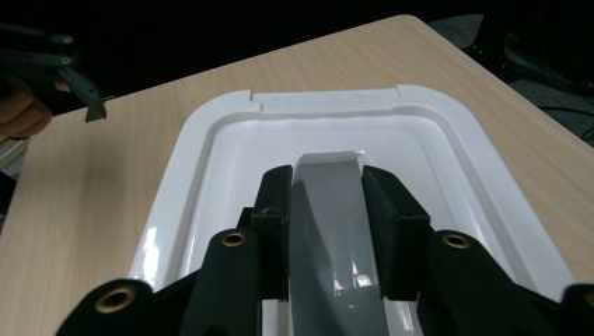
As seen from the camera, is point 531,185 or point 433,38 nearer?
point 531,185

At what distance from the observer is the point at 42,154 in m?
0.390

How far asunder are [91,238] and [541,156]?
0.464 meters

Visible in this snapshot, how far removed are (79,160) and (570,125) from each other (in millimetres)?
1606

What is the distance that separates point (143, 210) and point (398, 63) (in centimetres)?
37.5

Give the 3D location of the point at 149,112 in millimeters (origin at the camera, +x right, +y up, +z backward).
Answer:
(-204, 78, -419)

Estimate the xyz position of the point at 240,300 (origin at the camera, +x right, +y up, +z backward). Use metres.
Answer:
(-0.010, -0.023, -0.052)

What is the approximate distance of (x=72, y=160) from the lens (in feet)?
1.241

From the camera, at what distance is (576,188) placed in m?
0.280

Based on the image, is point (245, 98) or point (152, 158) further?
point (152, 158)

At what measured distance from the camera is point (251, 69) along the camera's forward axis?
0.454 m

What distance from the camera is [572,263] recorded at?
242mm

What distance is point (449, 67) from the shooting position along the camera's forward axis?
408 mm

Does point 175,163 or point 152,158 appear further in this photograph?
point 152,158

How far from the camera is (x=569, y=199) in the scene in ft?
0.901

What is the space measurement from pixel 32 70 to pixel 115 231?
0.523ft

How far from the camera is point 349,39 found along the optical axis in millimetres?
475

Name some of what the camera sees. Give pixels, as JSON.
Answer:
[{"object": "grey handle", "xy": [329, 189]}]
